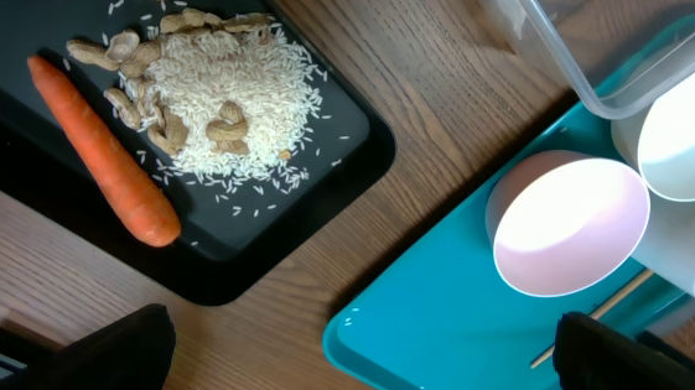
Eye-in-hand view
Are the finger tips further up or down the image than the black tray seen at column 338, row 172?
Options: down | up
down
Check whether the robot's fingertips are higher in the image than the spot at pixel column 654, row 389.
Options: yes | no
yes
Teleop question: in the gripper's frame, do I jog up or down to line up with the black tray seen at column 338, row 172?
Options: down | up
down
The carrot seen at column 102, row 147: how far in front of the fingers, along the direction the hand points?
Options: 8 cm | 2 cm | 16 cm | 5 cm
16 cm
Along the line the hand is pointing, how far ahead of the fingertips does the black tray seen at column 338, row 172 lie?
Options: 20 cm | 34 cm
20 cm
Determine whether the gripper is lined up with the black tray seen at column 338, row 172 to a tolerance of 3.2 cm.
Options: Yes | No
No
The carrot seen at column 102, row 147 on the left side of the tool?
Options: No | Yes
Yes
